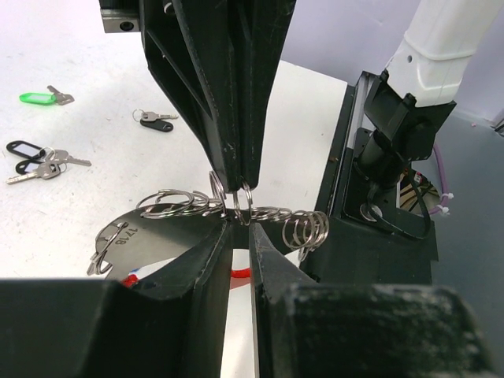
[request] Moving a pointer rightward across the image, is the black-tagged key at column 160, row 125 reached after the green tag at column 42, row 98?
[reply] yes
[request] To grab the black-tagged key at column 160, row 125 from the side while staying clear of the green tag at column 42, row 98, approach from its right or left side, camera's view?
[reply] right
